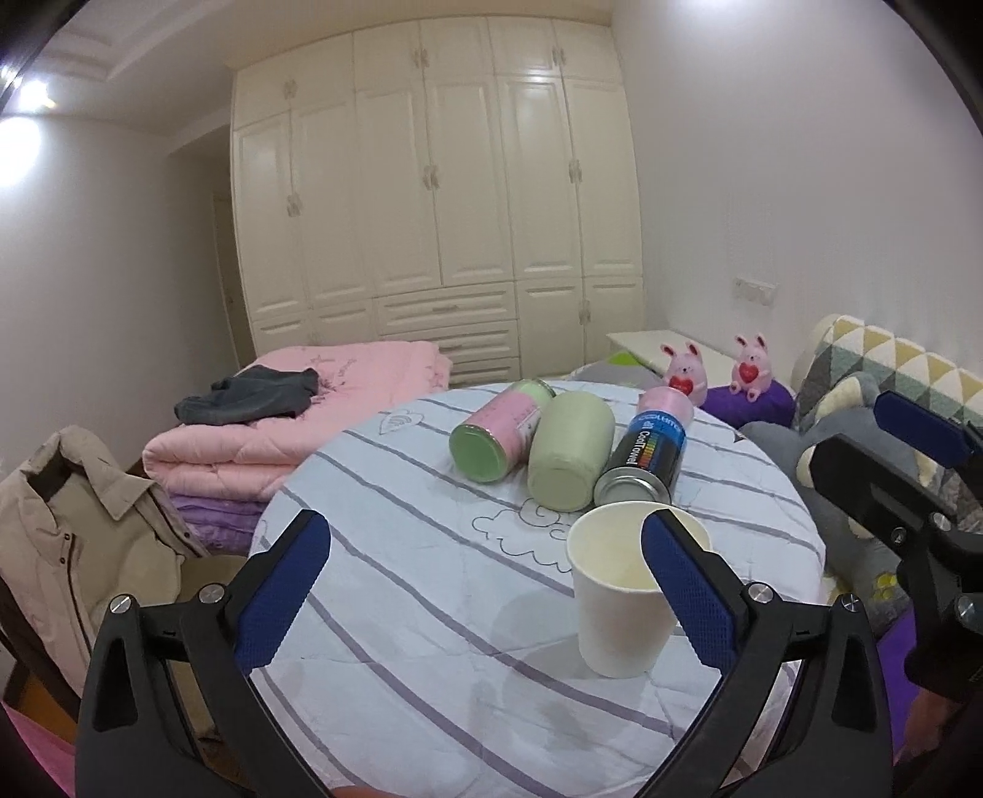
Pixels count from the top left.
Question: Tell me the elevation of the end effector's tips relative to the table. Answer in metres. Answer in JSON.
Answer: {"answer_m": 0.129}

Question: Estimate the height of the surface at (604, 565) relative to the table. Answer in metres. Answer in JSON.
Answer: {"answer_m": 0.055}

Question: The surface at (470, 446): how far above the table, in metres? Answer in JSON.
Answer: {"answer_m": 0.037}

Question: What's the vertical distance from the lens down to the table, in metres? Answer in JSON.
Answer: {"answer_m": 0.211}

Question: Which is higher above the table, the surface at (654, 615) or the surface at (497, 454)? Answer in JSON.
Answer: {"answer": "surface at (654, 615)"}

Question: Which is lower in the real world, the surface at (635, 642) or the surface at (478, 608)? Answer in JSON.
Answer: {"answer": "surface at (478, 608)"}

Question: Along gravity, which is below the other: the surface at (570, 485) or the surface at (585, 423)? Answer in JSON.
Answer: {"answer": "surface at (570, 485)"}

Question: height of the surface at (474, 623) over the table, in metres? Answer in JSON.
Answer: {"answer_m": 0.000}

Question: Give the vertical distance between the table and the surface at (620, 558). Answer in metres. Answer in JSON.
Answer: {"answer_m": 0.057}

